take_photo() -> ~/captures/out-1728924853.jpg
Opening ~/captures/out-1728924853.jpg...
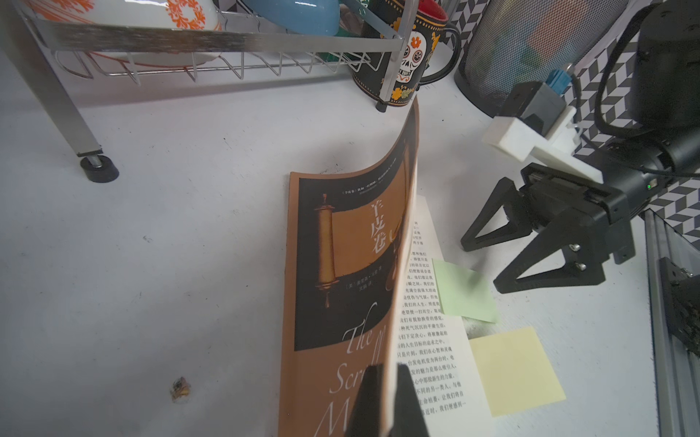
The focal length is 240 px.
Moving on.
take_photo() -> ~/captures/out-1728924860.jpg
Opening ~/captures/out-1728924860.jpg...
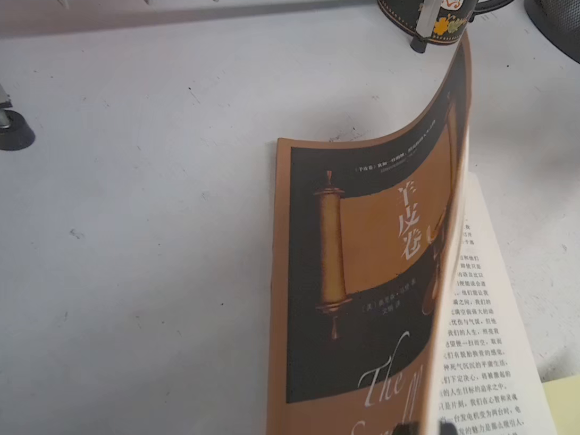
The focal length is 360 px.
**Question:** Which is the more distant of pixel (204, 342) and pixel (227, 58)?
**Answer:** Pixel (227, 58) is the farther one.

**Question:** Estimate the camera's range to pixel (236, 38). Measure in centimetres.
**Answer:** It's about 30 centimetres away.

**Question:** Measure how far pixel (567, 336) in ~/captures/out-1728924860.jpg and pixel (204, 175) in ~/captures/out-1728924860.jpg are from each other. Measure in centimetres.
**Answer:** 25 centimetres

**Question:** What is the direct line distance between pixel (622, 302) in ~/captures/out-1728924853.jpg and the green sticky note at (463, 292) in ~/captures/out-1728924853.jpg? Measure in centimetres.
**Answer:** About 27 centimetres.

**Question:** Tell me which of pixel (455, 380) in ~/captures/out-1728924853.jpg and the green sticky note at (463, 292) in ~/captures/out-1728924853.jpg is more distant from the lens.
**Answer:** The farther one is the green sticky note at (463, 292) in ~/captures/out-1728924853.jpg.

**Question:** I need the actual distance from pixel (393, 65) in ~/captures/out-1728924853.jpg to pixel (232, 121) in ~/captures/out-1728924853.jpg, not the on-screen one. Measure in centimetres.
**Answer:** Straight line: 21 centimetres.

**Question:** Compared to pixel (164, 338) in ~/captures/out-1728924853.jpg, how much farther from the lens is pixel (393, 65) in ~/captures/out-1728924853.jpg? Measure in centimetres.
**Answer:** That's about 17 centimetres.

